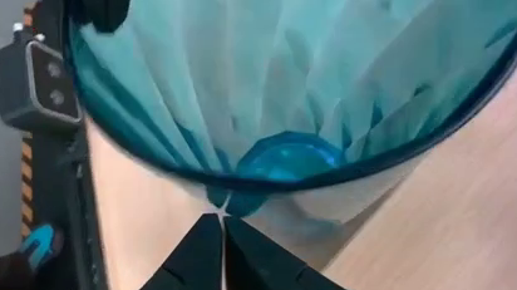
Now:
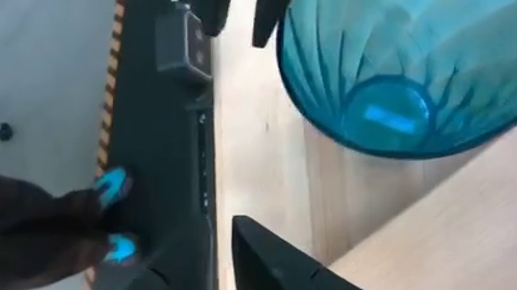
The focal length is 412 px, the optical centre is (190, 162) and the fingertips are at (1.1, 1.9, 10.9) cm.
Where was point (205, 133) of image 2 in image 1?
[84, 191]
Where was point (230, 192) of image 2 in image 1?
[122, 261]
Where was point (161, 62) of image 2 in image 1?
[7, 109]
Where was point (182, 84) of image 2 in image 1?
[44, 131]
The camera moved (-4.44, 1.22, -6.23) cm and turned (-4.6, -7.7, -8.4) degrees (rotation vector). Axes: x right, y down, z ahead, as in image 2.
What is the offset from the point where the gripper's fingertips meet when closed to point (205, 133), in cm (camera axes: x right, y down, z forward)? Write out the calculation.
In image 1: (84, 191)
Lens distortion: small
Corrected for the turn = (84, 191) rotated by (4.6, 7.7, 8.4) degrees = (141, 146)
Disparity in x = 141 - 205 = -64 px
Pixels from centre = 141 - 190 = -49 px
Depth = (focal length * move right - pixels from centre * move ahead) / disparity = (412 * (-4.44) - (-49) * (-6.23)) / (-64) = (-1829.28 - 305.27) / (-64) = -2134.55 / (-64) = 33.4 cm
Right of the camera = (x - centre x) * depth / focal length = (205 - 190) * 33.4 / 412 = 1.2 cm
Down from the camera = (y - centre y) * depth / focal length = (133 - 162) * 33.4 / 412 = -2.4 cm
From the fingertips = (right, down, depth) - fingertips = (1.2, -2.4, 33.4) - (1.1, 1.9, 10.9) = (0.1, -4.3, 22.5) cm
Between the fingers? no
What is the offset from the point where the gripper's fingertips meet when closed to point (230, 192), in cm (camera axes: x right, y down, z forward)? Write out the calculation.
In image 1: (122, 261)
Lens distortion: small
Corrected for the turn = (122, 261) rotated by (4.6, 7.7, 8.4) degrees = (168, 219)
Disparity in x = 168 - 230 = -62 px
Pixels from centre = 168 - 190 = -22 px
Depth = (focal length * move right - pixels from centre * move ahead) / disparity = (412 * (-4.44) - (-22) * (-6.23)) / (-62) = (-1829.28 - 137.06) / (-62) = -1966.34 / (-62) = 31.7 cm
Right of the camera = (x - centre x) * depth / focal length = (230 - 190) * 31.7 / 412 = 3.1 cm
Down from the camera = (y - centre y) * depth / focal length = (192 - 162) * 31.7 / 412 = 2.3 cm
From the fingertips = (right, down, depth) - fingertips = (3.1, 2.3, 31.7) - (1.1, 1.9, 10.9) = (2.0, 0.4, 20.8) cm
Between the fingers? no
